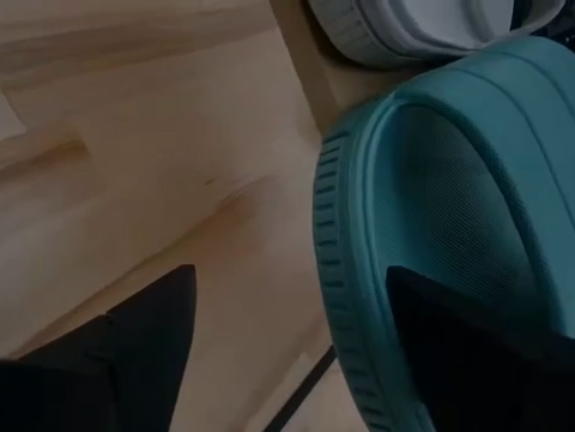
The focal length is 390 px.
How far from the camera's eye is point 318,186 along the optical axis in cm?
11.2

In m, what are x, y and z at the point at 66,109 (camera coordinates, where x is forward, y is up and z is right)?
(0.211, 0.061, -0.126)

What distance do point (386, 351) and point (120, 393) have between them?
0.209 feet

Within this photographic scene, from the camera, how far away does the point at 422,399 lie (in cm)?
8.9

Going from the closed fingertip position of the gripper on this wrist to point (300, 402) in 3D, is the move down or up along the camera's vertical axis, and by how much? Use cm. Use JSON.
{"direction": "down", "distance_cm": 13.1}

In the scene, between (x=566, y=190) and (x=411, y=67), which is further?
(x=411, y=67)

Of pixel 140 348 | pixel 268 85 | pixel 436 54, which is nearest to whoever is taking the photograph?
pixel 140 348

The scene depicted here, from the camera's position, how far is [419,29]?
0.128m

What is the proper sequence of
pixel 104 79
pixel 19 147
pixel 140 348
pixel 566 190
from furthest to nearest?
pixel 104 79 → pixel 19 147 → pixel 566 190 → pixel 140 348

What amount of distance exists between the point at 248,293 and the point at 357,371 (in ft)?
0.642

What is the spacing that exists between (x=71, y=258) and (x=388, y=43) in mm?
184

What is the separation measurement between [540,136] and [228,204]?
207 millimetres

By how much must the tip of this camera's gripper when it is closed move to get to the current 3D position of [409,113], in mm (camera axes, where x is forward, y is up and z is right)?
(11, 51, 36)

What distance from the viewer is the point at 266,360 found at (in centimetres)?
29.4

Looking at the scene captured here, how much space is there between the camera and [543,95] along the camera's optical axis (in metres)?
0.127

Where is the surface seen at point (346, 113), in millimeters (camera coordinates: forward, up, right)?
(135, 35, 20)

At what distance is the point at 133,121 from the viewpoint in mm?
242

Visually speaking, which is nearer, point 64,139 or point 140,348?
point 140,348

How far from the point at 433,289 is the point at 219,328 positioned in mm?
202

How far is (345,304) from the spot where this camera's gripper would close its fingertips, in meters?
0.016

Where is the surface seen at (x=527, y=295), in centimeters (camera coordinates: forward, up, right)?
(12.2, -2.4, 7.2)

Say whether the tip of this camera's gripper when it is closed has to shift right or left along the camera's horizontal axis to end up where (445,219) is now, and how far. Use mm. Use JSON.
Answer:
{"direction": "right", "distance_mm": 50}

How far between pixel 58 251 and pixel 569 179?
22.1 cm

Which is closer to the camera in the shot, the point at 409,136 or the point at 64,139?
the point at 409,136

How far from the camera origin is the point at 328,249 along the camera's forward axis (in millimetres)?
106

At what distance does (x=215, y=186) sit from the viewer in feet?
0.930

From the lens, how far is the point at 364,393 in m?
0.101
